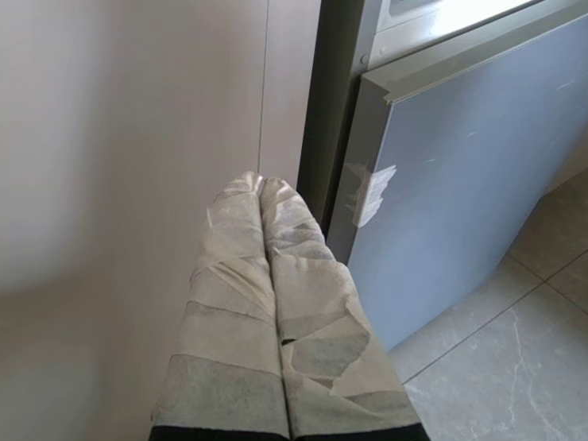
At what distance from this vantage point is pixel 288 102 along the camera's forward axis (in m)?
0.584

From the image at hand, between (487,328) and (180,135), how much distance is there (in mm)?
1063

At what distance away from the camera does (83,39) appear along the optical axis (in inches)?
14.79

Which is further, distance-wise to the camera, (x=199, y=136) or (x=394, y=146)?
(x=394, y=146)

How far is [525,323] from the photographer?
53.56 inches

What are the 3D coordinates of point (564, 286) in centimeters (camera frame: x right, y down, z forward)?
(67.2, 16.7, 144.9)

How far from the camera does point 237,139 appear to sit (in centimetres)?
56.9

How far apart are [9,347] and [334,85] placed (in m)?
0.470

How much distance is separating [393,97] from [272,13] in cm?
15.9

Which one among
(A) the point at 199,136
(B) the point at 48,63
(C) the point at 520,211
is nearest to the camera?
(B) the point at 48,63

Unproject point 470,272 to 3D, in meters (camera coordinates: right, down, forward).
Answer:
(0.370, 0.113, 1.205)

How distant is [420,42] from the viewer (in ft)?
2.109

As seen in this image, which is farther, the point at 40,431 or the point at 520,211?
the point at 520,211

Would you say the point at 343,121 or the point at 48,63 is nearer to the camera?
the point at 48,63

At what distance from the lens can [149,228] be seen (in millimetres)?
566

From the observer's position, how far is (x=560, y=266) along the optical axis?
4.892ft

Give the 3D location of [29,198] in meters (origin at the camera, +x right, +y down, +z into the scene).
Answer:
(-0.235, -0.020, 0.432)

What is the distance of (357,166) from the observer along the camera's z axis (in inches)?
25.56

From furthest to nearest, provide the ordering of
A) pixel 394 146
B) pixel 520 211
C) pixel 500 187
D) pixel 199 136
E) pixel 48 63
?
pixel 520 211, pixel 500 187, pixel 394 146, pixel 199 136, pixel 48 63

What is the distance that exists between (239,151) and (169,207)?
0.101 m

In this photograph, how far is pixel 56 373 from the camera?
2.043 ft

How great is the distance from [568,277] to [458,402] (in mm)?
502

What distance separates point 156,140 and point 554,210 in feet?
4.686
